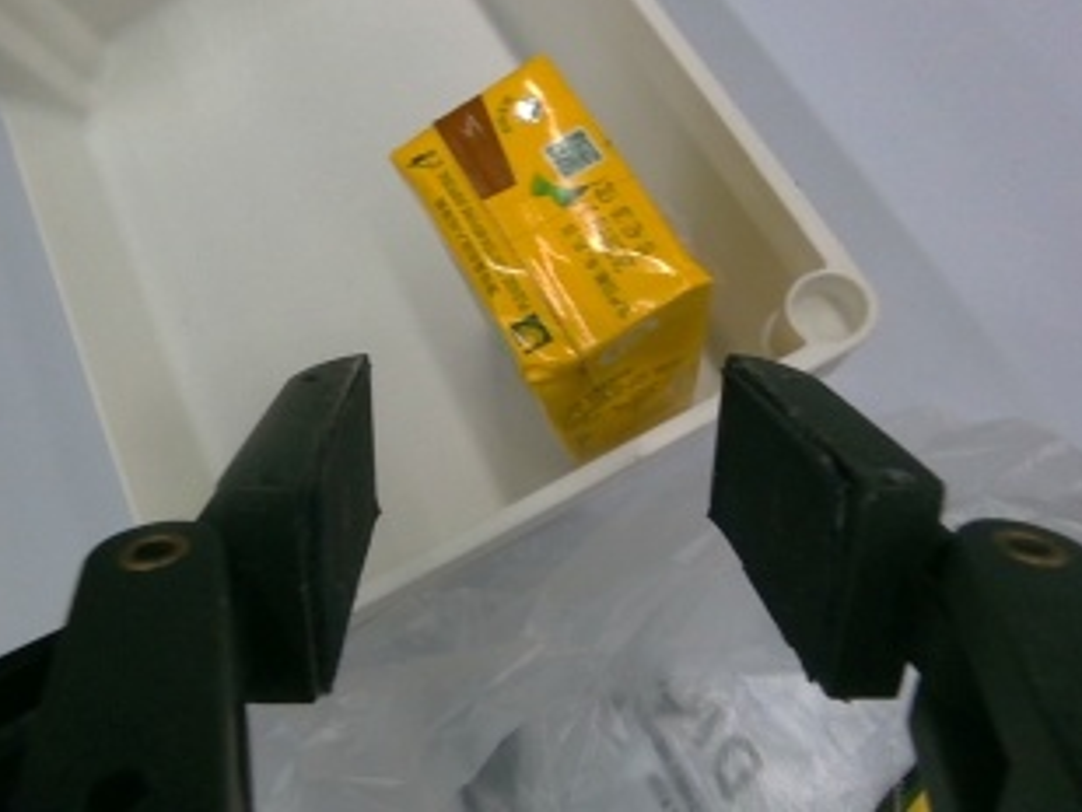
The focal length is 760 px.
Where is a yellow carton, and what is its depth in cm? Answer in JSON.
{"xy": [590, 281], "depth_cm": 14.4}
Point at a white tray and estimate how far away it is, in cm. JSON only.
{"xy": [211, 96], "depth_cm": 31.4}
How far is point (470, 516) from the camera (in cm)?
24.6
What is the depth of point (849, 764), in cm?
20.8
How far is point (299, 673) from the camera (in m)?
0.07
